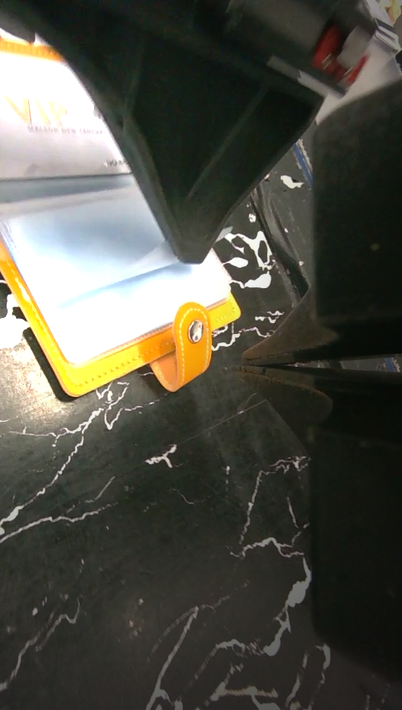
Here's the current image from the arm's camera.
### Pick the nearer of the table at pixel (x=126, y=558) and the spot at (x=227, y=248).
Going with the table at pixel (x=126, y=558).

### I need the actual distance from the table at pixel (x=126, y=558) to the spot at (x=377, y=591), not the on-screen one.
That's roughly 128 mm.

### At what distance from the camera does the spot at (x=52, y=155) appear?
I'd estimate 153 mm.

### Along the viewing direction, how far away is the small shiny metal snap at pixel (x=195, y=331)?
149 mm or so.

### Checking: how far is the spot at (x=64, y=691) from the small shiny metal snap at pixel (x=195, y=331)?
The distance is about 130 mm.

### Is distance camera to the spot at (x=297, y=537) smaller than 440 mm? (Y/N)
Y

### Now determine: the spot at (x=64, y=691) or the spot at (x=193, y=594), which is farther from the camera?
The spot at (x=193, y=594) sits farther back.

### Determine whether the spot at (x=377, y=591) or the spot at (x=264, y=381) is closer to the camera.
I'd say the spot at (x=377, y=591).

